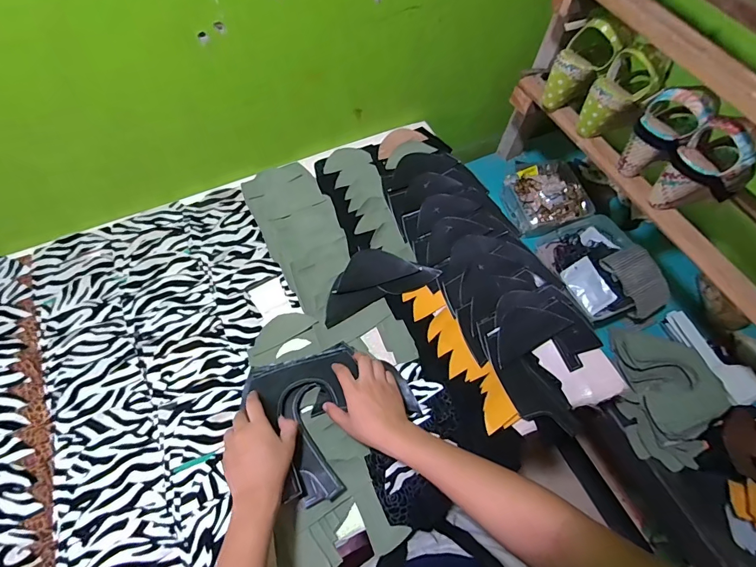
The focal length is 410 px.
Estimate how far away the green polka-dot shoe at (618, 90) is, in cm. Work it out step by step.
Edge pixels: (658, 50), (581, 136)
Actual size parallel to the image plane ≈ 18.4 cm
Apparent size = √((658 − 581)² + (136 − 50)²) = 115 px
Depth = focal length × actual size / apparent size = 410 × 18.4 / 115 = 65.6 cm
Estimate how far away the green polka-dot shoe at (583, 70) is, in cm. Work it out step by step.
Edge pixels: (613, 22), (541, 105)
Actual size parallel to the image plane ≈ 18.4 cm
Apparent size = √((613 − 541)² + (105 − 22)²) = 110 px
Depth = focal length × actual size / apparent size = 410 × 18.4 / 110 = 68.6 cm
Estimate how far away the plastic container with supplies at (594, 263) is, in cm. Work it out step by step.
Edge pixels: (564, 226), (644, 322)
Actual size parallel to the image plane ≈ 24.7 cm
Apparent size = √((644 − 564)² + (322 − 226)²) = 125 px
Depth = focal length × actual size / apparent size = 410 × 24.7 / 125 = 81.0 cm
